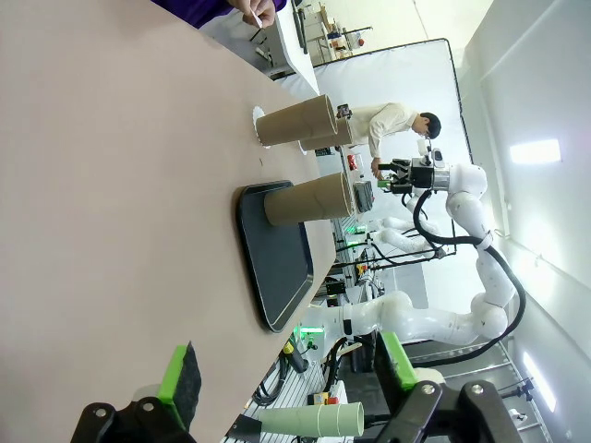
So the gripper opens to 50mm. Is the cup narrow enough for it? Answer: No
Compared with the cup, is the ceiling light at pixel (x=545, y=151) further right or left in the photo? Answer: Right
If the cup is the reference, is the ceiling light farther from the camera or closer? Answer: Farther
